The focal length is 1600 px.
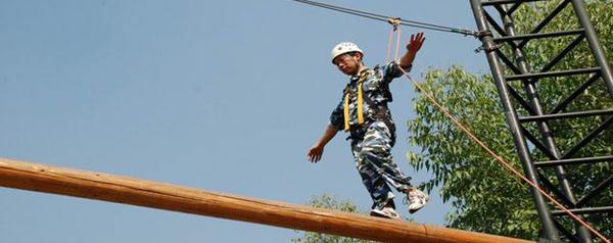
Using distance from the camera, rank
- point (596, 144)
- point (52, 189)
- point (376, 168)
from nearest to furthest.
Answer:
point (52, 189)
point (376, 168)
point (596, 144)

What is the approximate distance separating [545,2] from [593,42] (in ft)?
43.2

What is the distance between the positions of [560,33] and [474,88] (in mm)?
11886

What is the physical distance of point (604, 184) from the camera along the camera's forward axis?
1278 cm

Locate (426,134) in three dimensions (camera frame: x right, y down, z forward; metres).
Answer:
(1.90, 0.20, 25.28)

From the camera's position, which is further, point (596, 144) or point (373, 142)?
point (596, 144)

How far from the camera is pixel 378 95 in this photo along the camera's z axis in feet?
39.9

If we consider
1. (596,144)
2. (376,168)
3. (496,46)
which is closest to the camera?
(376,168)

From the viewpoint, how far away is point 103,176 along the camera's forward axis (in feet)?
30.7

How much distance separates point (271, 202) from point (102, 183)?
1183 millimetres

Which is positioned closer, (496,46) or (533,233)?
(496,46)

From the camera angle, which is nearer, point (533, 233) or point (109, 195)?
point (109, 195)

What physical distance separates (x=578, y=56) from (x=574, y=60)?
7.5 inches

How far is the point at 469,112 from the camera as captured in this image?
84.2ft

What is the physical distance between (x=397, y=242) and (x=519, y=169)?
1442 cm

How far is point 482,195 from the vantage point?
2476 cm

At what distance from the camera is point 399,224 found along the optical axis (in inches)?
417

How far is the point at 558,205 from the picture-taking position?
1254 cm

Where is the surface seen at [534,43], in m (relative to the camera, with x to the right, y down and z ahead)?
(3.57, -1.22, 24.98)

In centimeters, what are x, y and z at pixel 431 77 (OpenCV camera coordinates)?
(203, -72, 2597)

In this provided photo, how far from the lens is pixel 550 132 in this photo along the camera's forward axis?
13.8m

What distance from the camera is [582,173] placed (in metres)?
24.2

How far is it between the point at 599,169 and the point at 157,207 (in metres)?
15.1
